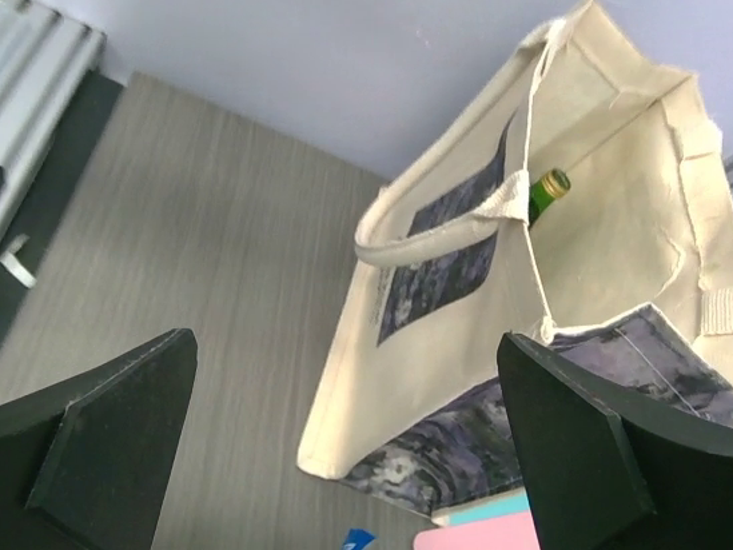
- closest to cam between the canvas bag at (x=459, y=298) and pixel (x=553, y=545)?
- Pixel (x=553, y=545)
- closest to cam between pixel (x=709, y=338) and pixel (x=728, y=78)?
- Pixel (x=709, y=338)
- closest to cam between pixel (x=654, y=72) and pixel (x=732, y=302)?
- Pixel (x=732, y=302)
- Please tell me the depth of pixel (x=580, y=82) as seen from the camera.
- ~450 mm
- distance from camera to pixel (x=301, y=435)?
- ~450 mm
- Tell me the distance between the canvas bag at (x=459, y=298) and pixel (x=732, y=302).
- ~157 mm
